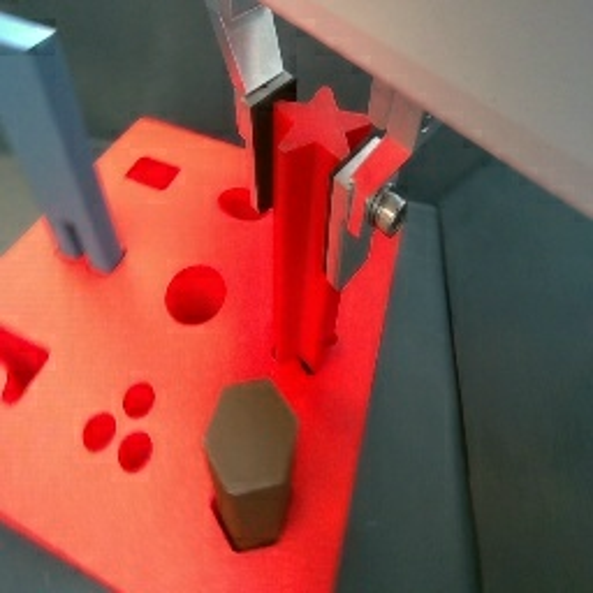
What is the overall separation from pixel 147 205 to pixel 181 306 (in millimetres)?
65

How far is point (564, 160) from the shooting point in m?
0.059

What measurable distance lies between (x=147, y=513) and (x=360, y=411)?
10.5cm

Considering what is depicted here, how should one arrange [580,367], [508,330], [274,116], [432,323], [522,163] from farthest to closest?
1. [432,323]
2. [508,330]
3. [580,367]
4. [274,116]
5. [522,163]

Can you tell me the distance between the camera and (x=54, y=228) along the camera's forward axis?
212mm

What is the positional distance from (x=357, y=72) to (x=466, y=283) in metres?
0.161

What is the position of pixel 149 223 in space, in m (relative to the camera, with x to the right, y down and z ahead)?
(-0.095, -0.037, 0.245)

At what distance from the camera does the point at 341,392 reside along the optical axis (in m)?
0.189

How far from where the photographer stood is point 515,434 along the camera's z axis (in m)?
0.205

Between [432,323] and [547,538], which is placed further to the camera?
[432,323]

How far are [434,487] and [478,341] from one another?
8.3cm

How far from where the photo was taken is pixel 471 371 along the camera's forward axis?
0.796 ft

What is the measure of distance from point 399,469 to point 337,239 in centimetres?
14.6

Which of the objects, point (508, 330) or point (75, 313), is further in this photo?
point (508, 330)

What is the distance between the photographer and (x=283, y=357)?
0.191 metres

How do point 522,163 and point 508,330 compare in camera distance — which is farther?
point 508,330

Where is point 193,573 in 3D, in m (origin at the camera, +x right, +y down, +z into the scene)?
(-0.039, 0.084, 0.144)

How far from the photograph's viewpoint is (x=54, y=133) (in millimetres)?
166

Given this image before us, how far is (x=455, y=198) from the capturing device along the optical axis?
329 mm

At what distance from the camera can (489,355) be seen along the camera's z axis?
0.237 metres

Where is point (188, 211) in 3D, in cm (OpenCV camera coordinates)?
(-7.1, -4.4, 25.3)

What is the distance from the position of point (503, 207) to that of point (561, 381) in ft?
0.393

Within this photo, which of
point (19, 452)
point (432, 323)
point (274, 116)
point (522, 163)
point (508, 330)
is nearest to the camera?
point (522, 163)
